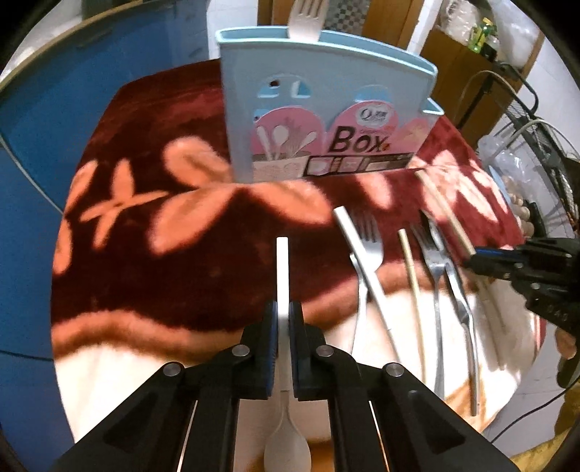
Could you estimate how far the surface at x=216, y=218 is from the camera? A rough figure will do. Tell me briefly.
The surface at x=216, y=218 is at a depth of 15 centimetres.
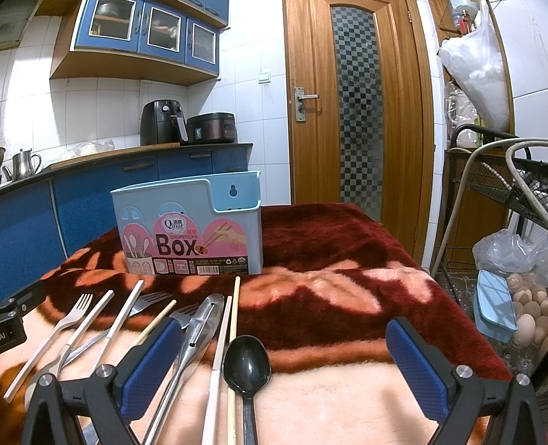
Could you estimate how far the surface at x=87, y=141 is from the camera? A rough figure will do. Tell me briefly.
The surface at x=87, y=141 is at a depth of 99 centimetres.
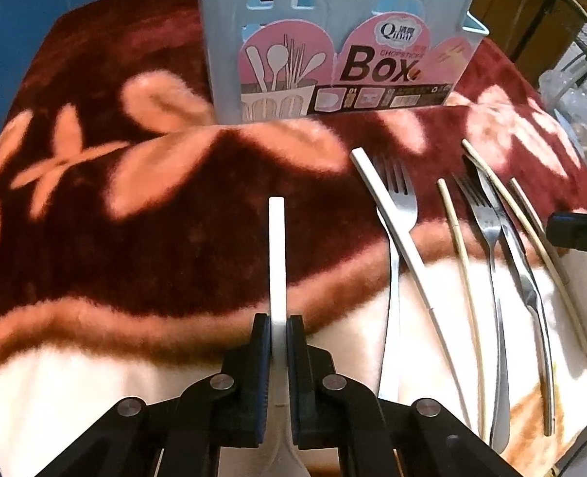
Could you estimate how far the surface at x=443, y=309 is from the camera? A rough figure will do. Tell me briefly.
The surface at x=443, y=309 is at a depth of 14 centimetres.
